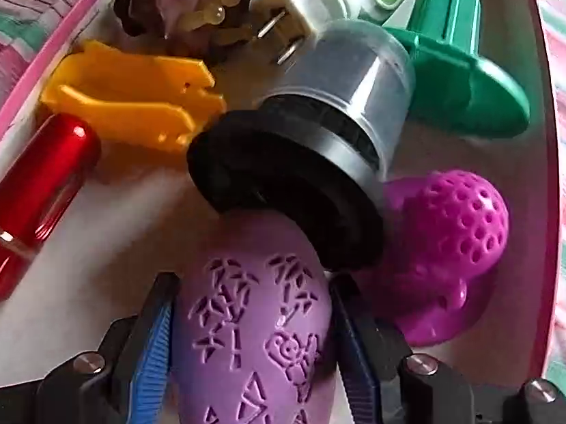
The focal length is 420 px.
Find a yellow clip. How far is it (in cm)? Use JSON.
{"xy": [134, 98], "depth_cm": 13.9}
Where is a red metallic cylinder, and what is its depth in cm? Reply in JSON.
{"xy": [27, 207], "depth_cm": 12.4}
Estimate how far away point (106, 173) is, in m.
0.15
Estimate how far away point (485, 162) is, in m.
0.14
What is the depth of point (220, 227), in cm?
10.8
